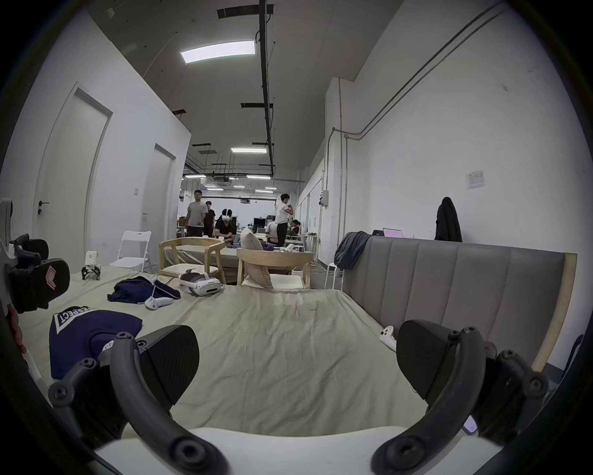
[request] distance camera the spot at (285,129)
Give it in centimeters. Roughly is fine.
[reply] 617cm.
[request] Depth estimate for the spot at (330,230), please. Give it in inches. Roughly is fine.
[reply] 155in.
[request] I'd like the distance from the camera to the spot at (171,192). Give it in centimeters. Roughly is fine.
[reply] 311cm.
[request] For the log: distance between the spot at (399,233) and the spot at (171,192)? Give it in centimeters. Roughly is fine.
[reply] 427cm.
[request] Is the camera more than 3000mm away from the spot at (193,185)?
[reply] Yes.
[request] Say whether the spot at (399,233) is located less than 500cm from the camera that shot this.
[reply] Yes.
